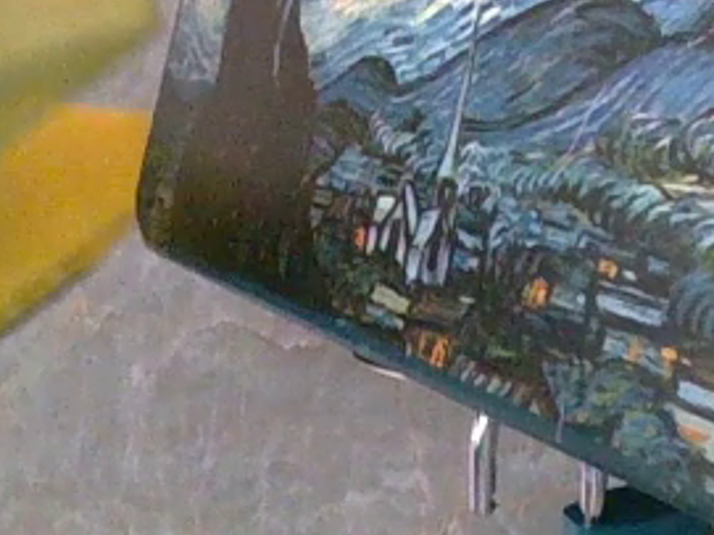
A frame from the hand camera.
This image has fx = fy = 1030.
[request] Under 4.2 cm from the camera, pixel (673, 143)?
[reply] no
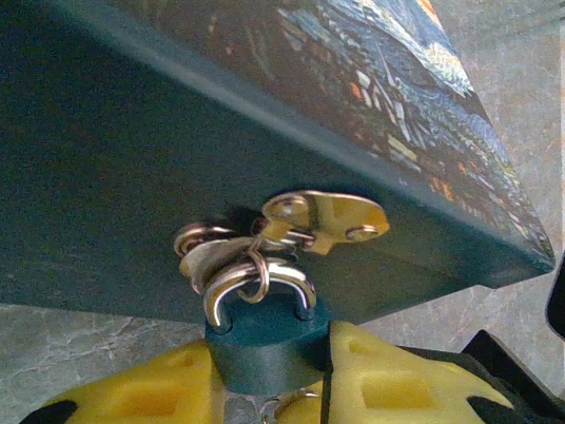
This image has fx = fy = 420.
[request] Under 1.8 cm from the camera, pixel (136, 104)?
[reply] no
